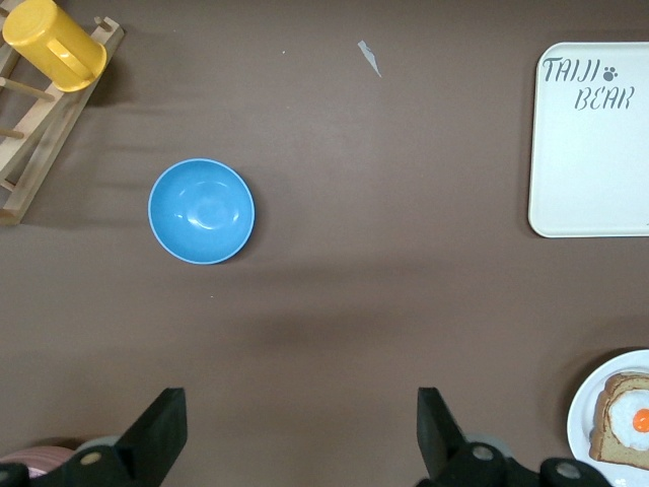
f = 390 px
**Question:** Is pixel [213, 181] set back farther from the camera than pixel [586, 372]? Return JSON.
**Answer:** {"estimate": false}

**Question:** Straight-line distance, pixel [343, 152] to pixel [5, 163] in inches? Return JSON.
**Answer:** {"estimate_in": 16.2}

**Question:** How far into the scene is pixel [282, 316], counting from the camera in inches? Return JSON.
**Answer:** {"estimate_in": 22.6}

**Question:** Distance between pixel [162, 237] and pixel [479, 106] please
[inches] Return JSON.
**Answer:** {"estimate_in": 18.2}

